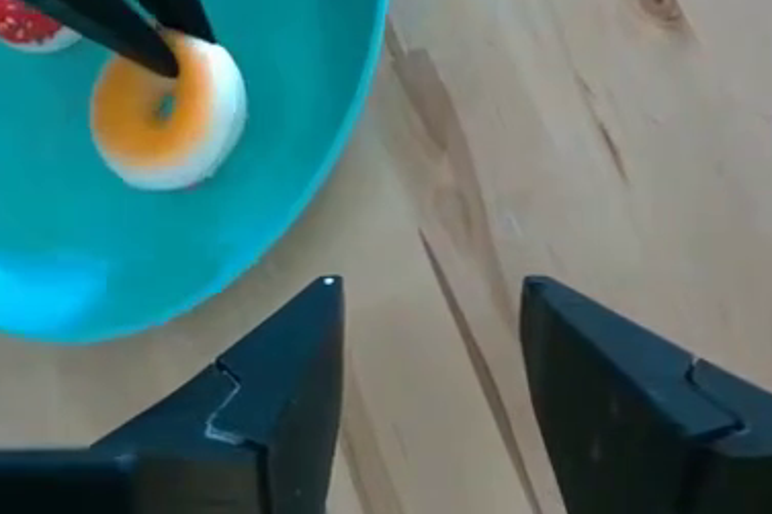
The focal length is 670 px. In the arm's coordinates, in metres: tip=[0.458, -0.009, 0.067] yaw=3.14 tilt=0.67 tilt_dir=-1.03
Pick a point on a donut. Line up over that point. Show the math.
Donut: pixel (164, 119)
Where the gripper would land: (524, 324)
Offset right in the image ≈ -0.087 m
Offset up in the image ≈ 0.054 m
Image right, in the arm's axes = (cos(yaw), sin(yaw)) = (cos(3.14), sin(3.14)) = (-1.000, 0.002)
Image up, in the arm's axes = (-sin(yaw), cos(yaw)) = (-0.002, -1.000)
Move = offset right × image right + offset up × image up = -0.087 × (-1.000, 0.002) + 0.054 × (-0.002, -1.000) = (0.087, -0.054) m
Goal = tip + move = (0.458, -0.009) + (0.087, -0.054) = (0.545, -0.063) m
Distance to move = √(0.087² + (-0.054)²) = 0.102 m
Already lined up (within 0.02 m)? 0.102 ≥ 0.02, so no
